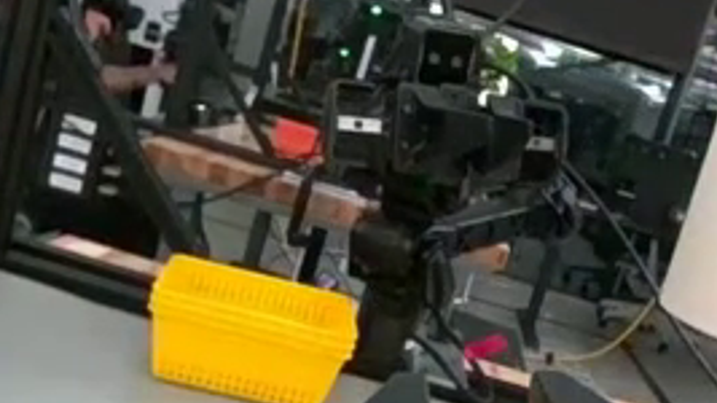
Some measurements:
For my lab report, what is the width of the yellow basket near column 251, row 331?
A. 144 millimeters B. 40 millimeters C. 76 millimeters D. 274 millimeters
A
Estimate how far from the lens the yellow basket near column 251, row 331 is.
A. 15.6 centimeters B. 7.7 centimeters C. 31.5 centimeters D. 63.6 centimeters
D
